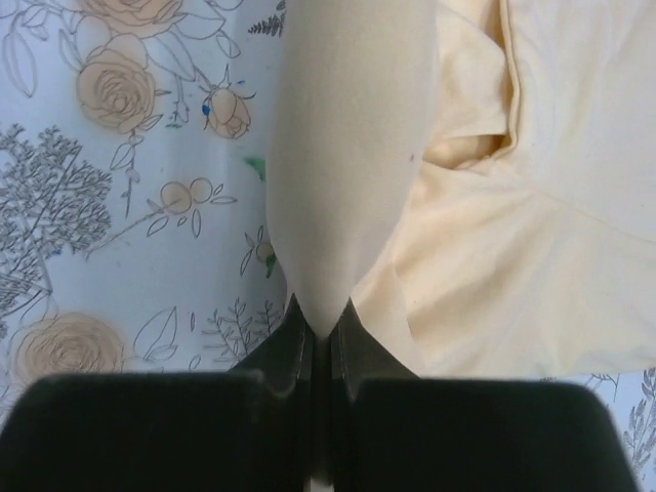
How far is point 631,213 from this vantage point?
0.729 ft

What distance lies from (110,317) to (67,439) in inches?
5.81

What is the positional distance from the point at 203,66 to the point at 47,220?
82mm

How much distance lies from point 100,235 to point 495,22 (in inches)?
7.23

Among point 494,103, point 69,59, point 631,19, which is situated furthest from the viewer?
point 631,19

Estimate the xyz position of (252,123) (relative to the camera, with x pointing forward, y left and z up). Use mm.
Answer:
(162, 30, 51)

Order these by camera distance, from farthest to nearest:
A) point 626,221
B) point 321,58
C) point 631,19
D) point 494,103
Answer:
point 626,221, point 631,19, point 494,103, point 321,58

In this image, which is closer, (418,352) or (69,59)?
(69,59)

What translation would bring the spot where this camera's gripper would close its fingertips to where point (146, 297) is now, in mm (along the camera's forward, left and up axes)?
(14, 73, 0)

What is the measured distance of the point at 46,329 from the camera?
0.509 ft

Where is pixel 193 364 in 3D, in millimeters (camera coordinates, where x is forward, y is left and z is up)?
(174, 59, -49)

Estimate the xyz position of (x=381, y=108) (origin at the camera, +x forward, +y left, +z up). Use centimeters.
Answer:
(11.2, -1.5, 4.0)

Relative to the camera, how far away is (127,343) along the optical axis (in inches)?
6.49

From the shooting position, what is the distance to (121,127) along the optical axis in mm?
149

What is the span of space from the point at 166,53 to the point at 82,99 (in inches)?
1.36

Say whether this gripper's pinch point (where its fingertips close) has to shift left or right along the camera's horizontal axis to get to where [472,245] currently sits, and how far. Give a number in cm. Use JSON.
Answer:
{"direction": "right", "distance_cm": 6.9}

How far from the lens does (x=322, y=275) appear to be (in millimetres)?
116

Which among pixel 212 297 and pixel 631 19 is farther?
pixel 631 19

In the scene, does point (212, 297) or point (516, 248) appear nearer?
point (212, 297)

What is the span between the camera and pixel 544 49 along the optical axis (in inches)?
7.05

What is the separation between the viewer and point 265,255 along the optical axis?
0.571 ft

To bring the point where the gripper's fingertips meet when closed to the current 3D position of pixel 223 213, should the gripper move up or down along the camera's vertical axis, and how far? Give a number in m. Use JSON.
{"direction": "up", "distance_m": 0.034}

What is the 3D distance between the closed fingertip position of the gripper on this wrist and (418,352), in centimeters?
6.3

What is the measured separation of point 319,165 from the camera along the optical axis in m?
0.110

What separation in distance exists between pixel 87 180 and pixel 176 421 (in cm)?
14.7

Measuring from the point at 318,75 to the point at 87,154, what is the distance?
9.6cm

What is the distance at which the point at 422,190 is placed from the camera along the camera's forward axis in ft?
0.554
